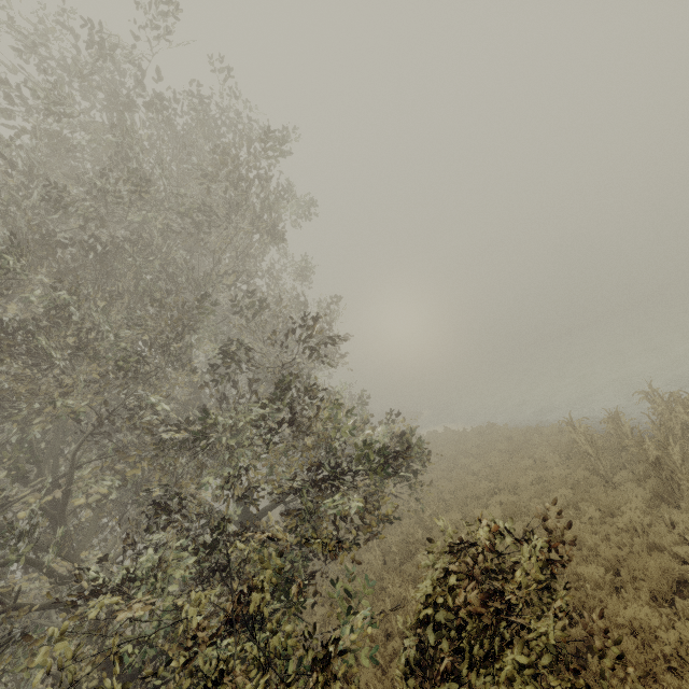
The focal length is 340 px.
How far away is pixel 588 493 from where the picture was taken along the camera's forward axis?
10.2 m

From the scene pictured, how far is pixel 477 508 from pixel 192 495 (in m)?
10.0

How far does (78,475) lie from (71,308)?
12.0 ft

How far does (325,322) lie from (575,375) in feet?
86.1

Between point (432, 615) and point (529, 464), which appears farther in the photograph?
point (529, 464)

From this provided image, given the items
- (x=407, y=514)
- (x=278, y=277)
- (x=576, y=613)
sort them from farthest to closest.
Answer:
(x=407, y=514) > (x=278, y=277) > (x=576, y=613)

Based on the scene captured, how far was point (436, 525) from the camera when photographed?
40.8 feet

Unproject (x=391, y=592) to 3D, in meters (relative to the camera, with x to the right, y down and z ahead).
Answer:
(1.30, 6.91, 9.59)

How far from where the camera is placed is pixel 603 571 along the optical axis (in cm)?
714

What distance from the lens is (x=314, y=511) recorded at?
6.21 metres

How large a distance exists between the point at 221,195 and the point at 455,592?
932 centimetres

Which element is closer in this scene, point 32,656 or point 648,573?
point 32,656

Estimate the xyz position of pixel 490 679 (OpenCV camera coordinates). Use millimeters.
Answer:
(1682, 3867, 3973)

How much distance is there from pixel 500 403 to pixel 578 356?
13.9 metres

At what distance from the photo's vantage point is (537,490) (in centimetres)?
1138

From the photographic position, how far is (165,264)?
794 cm

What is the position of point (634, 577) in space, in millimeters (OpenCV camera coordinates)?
(5711, 4588, 6781)

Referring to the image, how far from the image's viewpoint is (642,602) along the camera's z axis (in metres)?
6.20

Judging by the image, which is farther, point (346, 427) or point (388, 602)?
point (388, 602)

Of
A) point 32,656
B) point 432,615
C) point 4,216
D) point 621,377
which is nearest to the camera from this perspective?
point 432,615
